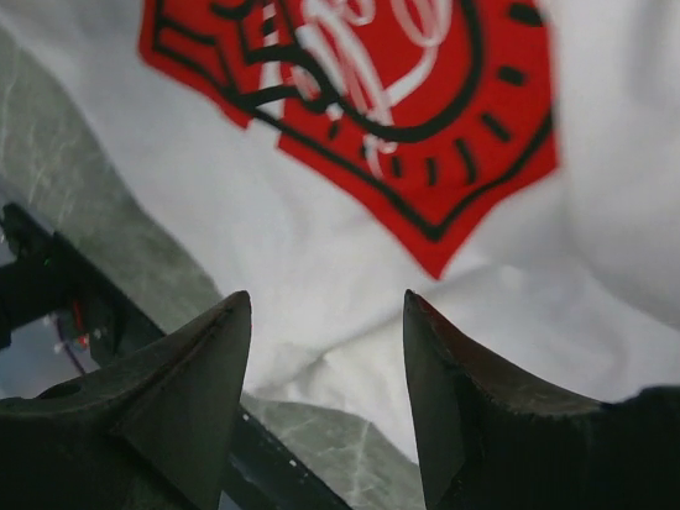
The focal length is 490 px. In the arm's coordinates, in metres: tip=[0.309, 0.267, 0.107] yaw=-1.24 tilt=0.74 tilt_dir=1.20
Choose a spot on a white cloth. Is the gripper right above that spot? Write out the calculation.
White cloth: at (592, 278)
Where the gripper would land: (452, 212)
Error right in the picture: about 0.061 m
Error up in the picture: about -0.016 m
Picture right, in the arm's axes = (cos(yaw), sin(yaw)) = (cos(-1.24), sin(-1.24)) = (0.325, -0.946)
Picture up, in the arm's axes = (-sin(yaw), cos(yaw)) = (0.946, 0.325)
Move = error right * picture right + error up * picture up = 0.061 * (0.325, -0.946) + (-0.016) * (0.946, 0.325) = (0.005, -0.063) m
Goal = tip + move = (0.309, 0.267) + (0.005, -0.063) = (0.314, 0.204) m
Distance to move = sqrt(0.005^2 + (-0.063)^2) = 0.063 m
Lined up (within 0.02 m)? 0.063 >= 0.02, so no
